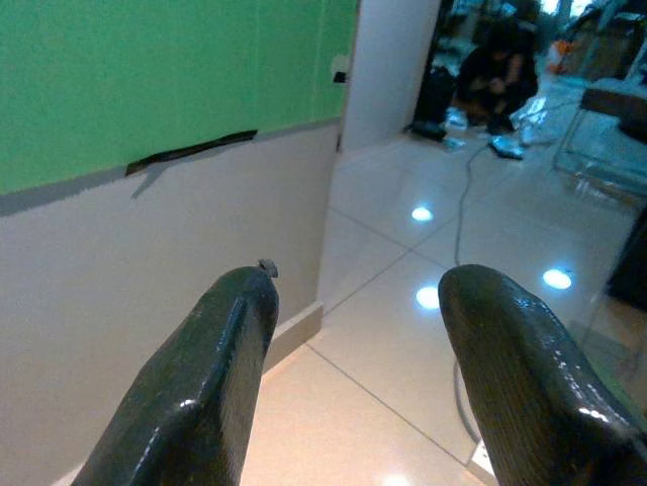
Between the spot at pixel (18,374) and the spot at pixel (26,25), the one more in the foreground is the spot at pixel (26,25).
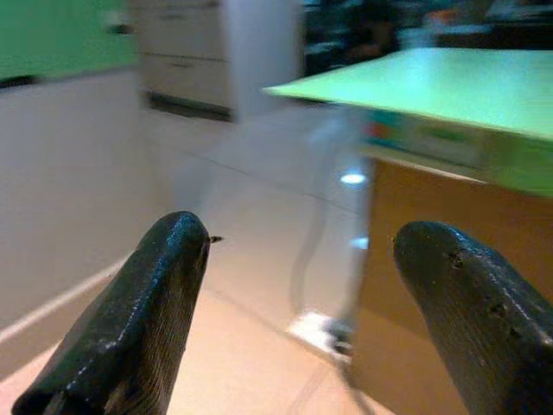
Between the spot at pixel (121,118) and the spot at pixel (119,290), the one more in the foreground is the spot at pixel (119,290).
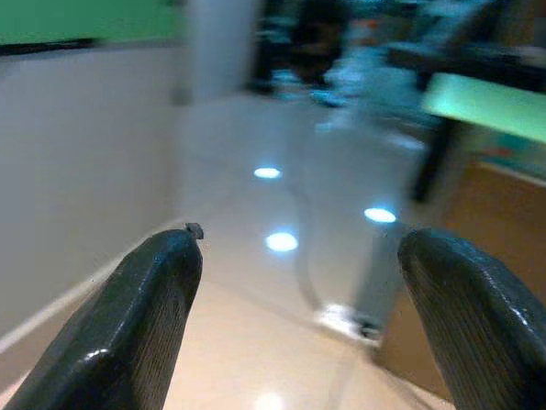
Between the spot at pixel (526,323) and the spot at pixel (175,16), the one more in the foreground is the spot at pixel (526,323).
